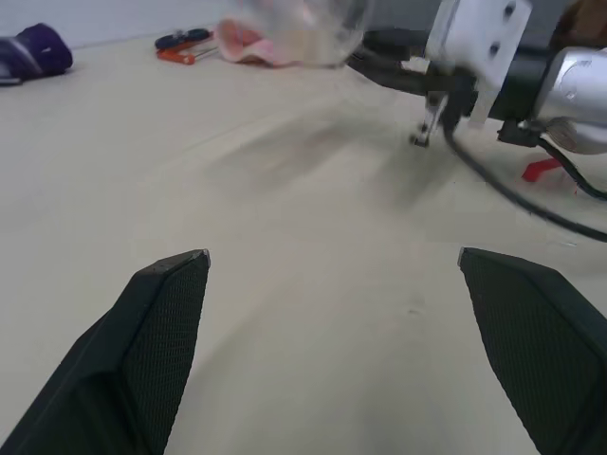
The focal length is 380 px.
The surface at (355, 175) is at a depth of 29.3 centimetres.
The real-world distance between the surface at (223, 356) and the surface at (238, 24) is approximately 49.1 centimetres.
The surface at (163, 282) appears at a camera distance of 7.4 centimetres.
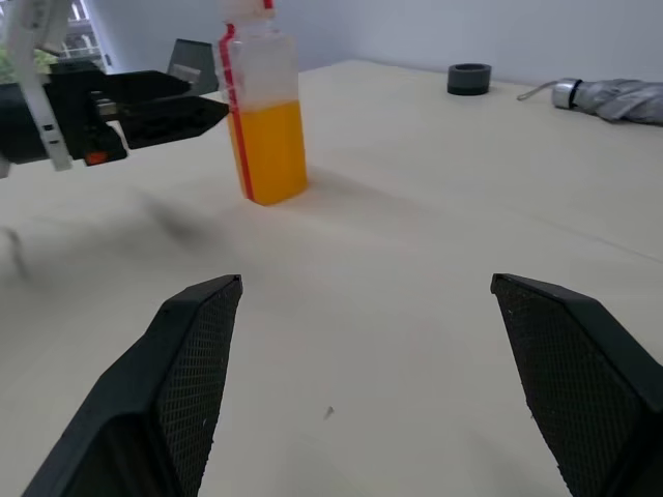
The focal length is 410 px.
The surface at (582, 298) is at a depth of 7.7 centimetres.
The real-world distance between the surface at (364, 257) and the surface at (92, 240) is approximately 23.2 centimetres.
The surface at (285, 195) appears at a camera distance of 37.9 centimetres.
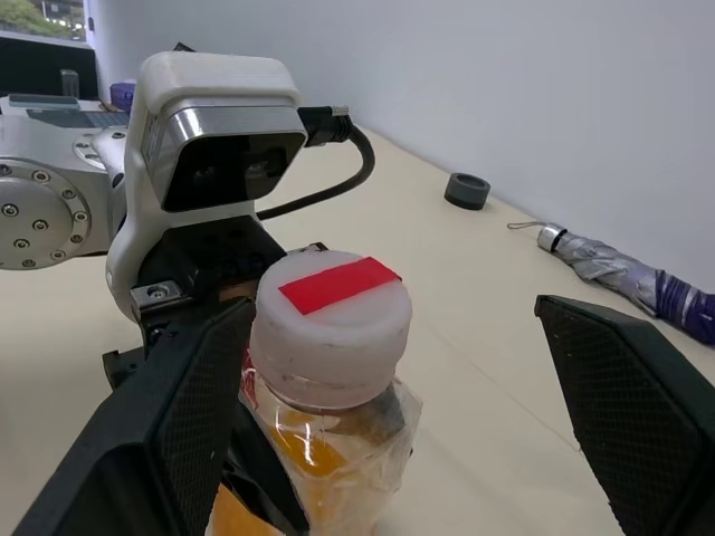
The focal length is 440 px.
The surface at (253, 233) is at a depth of 17.7 centimetres.
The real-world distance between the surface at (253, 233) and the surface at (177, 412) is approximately 12.0 centimetres.
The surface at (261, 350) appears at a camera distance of 11.2 centimetres.
